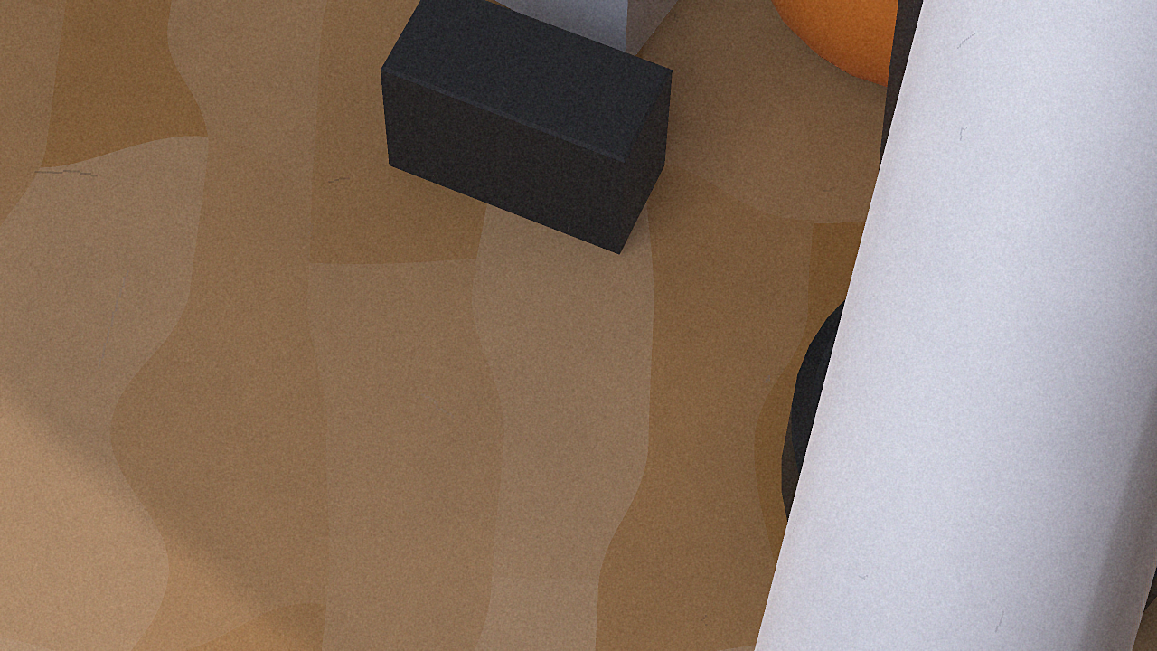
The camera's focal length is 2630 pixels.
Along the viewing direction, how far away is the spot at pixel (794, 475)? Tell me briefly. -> The depth is 57.4 centimetres.
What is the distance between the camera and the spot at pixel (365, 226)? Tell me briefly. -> I'd say 63.2 centimetres.
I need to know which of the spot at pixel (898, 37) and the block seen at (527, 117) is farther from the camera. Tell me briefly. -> I think the block seen at (527, 117).
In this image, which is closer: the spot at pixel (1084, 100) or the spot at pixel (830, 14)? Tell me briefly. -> the spot at pixel (1084, 100)
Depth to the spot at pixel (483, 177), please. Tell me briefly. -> Maybe 62.5 centimetres.
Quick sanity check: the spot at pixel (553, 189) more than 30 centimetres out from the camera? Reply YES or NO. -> YES
